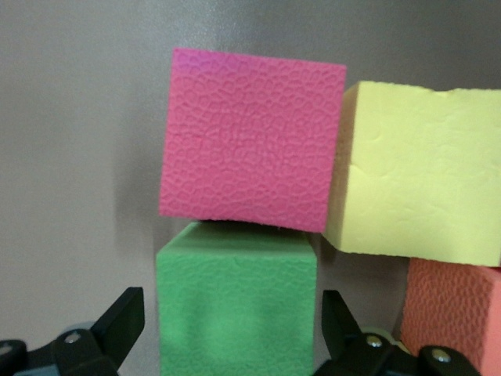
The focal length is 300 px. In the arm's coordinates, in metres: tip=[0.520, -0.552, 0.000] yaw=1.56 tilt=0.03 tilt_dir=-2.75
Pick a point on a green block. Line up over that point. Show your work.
Green block: at (236, 305)
Spot straight below the gripper: (233, 305)
Offset right in the image ≈ 0.007 m
Offset up in the image ≈ 0.025 m
Image right, in the arm's axes = (cos(yaw), sin(yaw)) = (cos(1.56), sin(1.56)) = (0.011, 1.000)
Image up, in the arm's axes = (-sin(yaw), cos(yaw)) = (-1.000, 0.011)
Move = offset right × image right + offset up × image up = 0.007 × (0.011, 1.000) + 0.025 × (-1.000, 0.011) = (-0.025, 0.007) m
Goal = tip + move = (0.520, -0.552) + (-0.025, 0.007) = (0.495, -0.545) m
Distance to move = √((-0.025)² + 0.007²) = 0.026 m
Lined up already (within 0.02 m)? 0.026 ≥ 0.02, so no
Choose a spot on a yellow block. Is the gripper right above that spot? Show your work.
Yellow block: at (419, 173)
Spot straight below the gripper: (233, 305)
Offset right in the image ≈ 0.072 m
Offset up in the image ≈ 0.070 m
Image right, in the arm's axes = (cos(yaw), sin(yaw)) = (cos(1.56), sin(1.56)) = (0.011, 1.000)
Image up, in the arm's axes = (-sin(yaw), cos(yaw)) = (-1.000, 0.011)
Move = offset right × image right + offset up × image up = 0.072 × (0.011, 1.000) + 0.070 × (-1.000, 0.011) = (-0.069, 0.073) m
Goal = tip + move = (0.520, -0.552) + (-0.069, 0.073) = (0.451, -0.479) m
Distance to move = √((-0.069)² + 0.073²) = 0.100 m
Lined up (within 0.02 m)? 0.100 ≥ 0.02, so no
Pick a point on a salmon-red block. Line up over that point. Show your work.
Salmon-red block: at (454, 314)
Spot straight below the gripper: (233, 305)
Offset right in the image ≈ 0.098 m
Offset up in the image ≈ 0.009 m, after correcting for the viewing angle (in raw pixels, the point is below the landing spot)
Image right, in the arm's axes = (cos(yaw), sin(yaw)) = (cos(1.56), sin(1.56)) = (0.011, 1.000)
Image up, in the arm's axes = (-sin(yaw), cos(yaw)) = (-1.000, 0.011)
Move = offset right × image right + offset up × image up = 0.098 × (0.011, 1.000) + 0.009 × (-1.000, 0.011) = (-0.008, 0.098) m
Goal = tip + move = (0.520, -0.552) + (-0.008, 0.098) = (0.512, -0.454) m
Distance to move = √((-0.008)² + 0.098²) = 0.098 m
Lined up already (within 0.02 m)? 0.098 ≥ 0.02, so no
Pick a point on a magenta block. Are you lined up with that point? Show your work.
Magenta block: at (252, 141)
Spot straight below the gripper: (233, 305)
Offset right in the image ≈ 0.013 m
Offset up in the image ≈ 0.082 m
Image right, in the arm's axes = (cos(yaw), sin(yaw)) = (cos(1.56), sin(1.56)) = (0.011, 1.000)
Image up, in the arm's axes = (-sin(yaw), cos(yaw)) = (-1.000, 0.011)
Move = offset right × image right + offset up × image up = 0.013 × (0.011, 1.000) + 0.082 × (-1.000, 0.011) = (-0.082, 0.014) m
Goal = tip + move = (0.520, -0.552) + (-0.082, 0.014) = (0.438, -0.538) m
Distance to move = √((-0.082)² + 0.014²) = 0.083 m
Lined up (within 0.02 m)? 0.083 ≥ 0.02, so no
